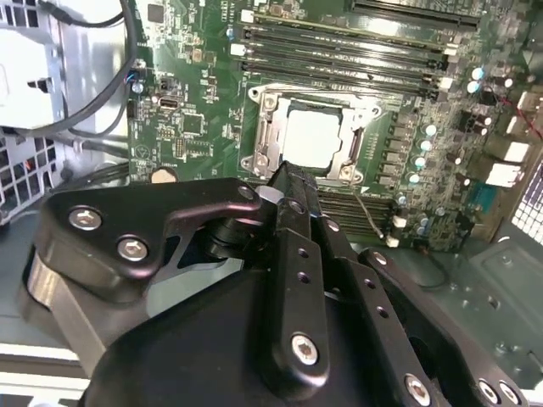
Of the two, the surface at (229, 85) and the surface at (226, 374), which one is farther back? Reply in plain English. When the surface at (229, 85) and the surface at (226, 374) are compared by camera distance, the farther is the surface at (229, 85).
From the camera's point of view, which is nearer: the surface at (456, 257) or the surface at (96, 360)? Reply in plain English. Of the surface at (456, 257) and the surface at (96, 360), the camera is closer to the surface at (96, 360).
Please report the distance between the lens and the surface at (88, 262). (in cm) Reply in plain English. The depth of the surface at (88, 262) is 6.7 cm.
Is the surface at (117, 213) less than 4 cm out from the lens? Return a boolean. False
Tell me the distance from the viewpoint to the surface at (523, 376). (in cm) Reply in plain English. The surface at (523, 376) lies at roughly 18.6 cm from the camera.
